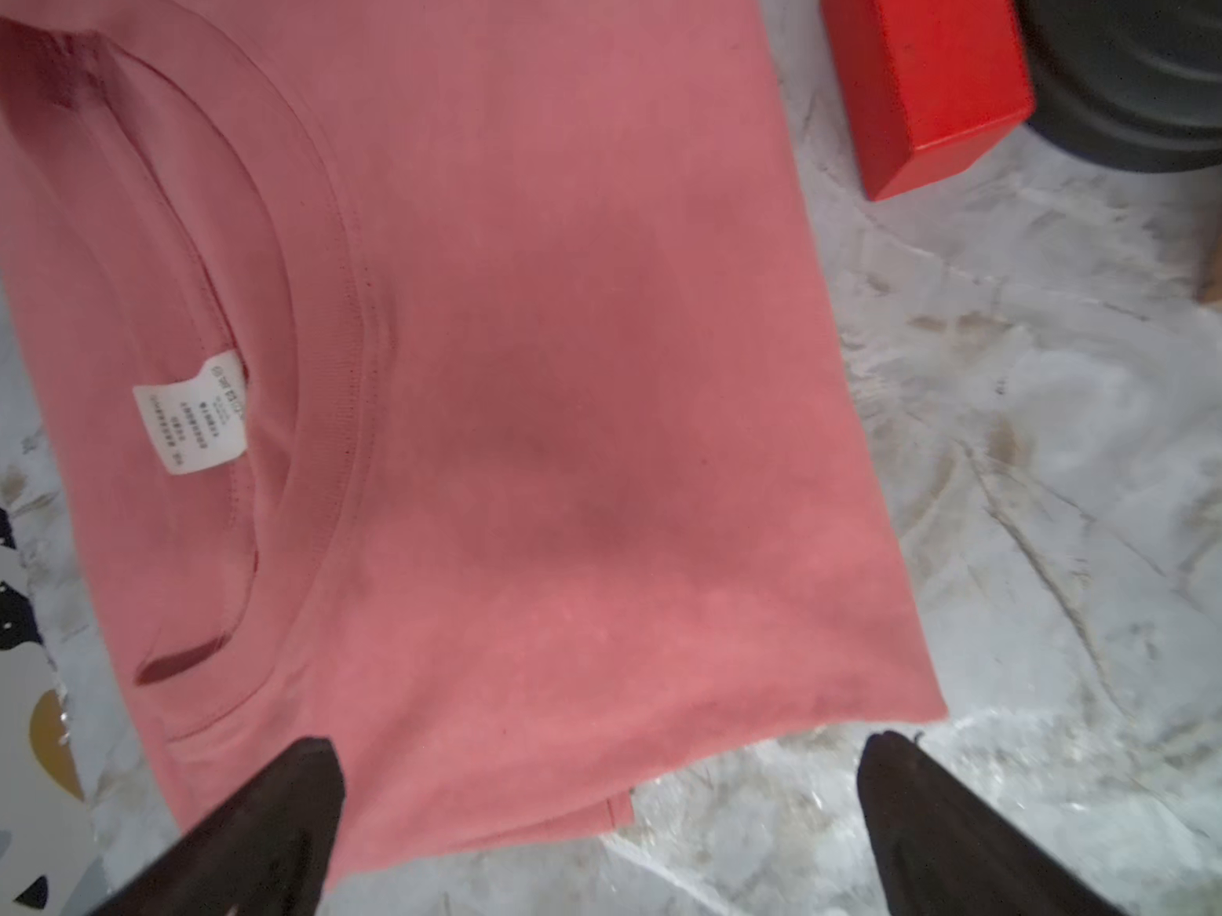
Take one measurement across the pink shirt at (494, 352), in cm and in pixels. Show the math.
True span ≈ 23.7 cm
Opposite edges: (60, 468), (818, 267)
Span in the image = √((818 − 60)² + (468 − 267)²) = 784 px
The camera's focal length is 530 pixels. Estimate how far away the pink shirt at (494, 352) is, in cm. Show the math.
Depth = focal length × true span ÷ span in the image = 530 × 23.7 ÷ 784 = 16.0 cm
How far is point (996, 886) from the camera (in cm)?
6.5
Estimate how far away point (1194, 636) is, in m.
0.154
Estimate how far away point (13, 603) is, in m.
0.203
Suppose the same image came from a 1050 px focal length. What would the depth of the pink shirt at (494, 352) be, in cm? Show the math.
Depth = focal length × true span ÷ span in the image = 1050 × 23.7 ÷ 784 = 31.7 cm
